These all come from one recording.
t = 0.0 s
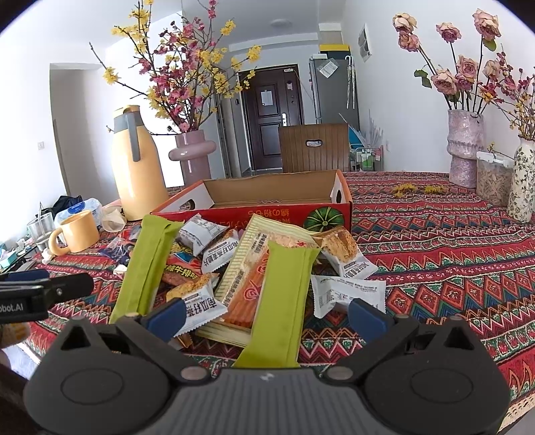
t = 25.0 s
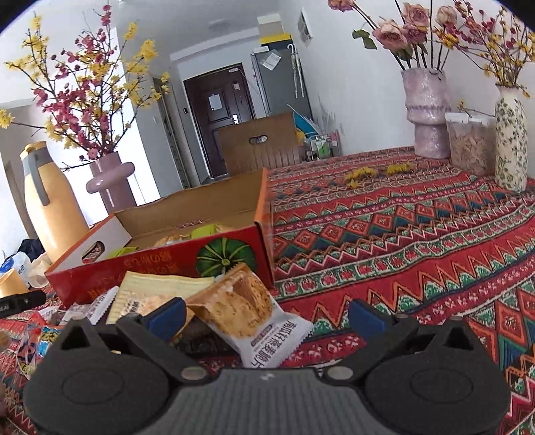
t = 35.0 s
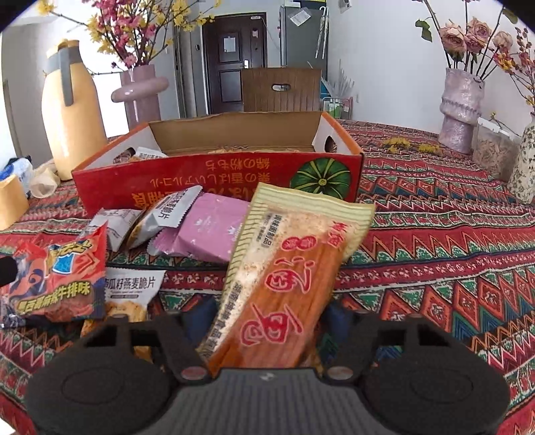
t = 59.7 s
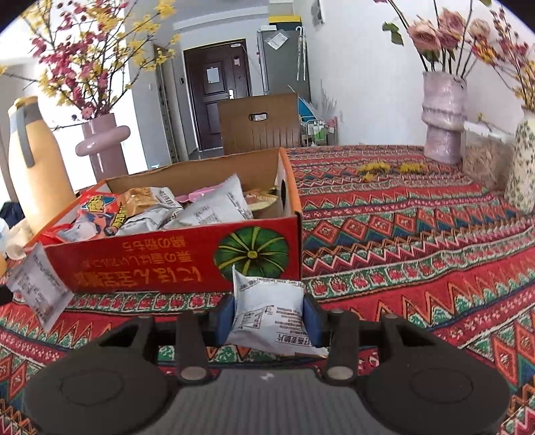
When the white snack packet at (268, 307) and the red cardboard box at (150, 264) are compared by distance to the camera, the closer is the white snack packet.
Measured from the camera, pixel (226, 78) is 3856mm away.
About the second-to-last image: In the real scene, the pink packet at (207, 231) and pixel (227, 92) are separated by 4851mm, point to point.
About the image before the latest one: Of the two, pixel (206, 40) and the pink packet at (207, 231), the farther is pixel (206, 40).
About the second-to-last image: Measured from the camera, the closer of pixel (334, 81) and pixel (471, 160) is pixel (471, 160).
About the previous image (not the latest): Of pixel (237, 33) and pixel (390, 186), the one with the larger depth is pixel (237, 33).
